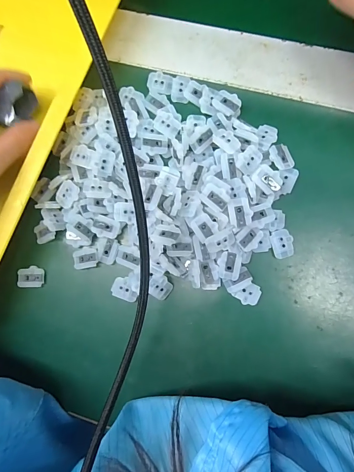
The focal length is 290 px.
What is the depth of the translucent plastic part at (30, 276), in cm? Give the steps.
Edge pixels: (17, 276), (45, 276)
Real size ~ 2.3 cm
Apparent size = 45 - 17 = 28 px
Distance from the camera = focal length * real size / apparent size = 290 * 2.3 / 28 = 23.8 cm
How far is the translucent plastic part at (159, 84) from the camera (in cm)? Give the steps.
Edge pixels: (146, 83), (172, 83)
Real size ~ 2.2 cm
Apparent size = 172 - 146 = 26 px
Distance from the camera = focal length * real size / apparent size = 290 * 2.2 / 26 = 24.5 cm
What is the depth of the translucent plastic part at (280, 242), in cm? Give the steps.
Edge pixels: (281, 229), (281, 259)
Real size ~ 2.3 cm
Apparent size = 259 - 229 = 30 px
Distance from the camera = focal length * real size / apparent size = 290 * 2.3 / 30 = 22.2 cm
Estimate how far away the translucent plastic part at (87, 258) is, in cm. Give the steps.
Edge pixels: (72, 256), (98, 256)
Real size ~ 2.1 cm
Apparent size = 98 - 72 = 26 px
Distance from the camera = focal length * real size / apparent size = 290 * 2.1 / 26 = 23.4 cm
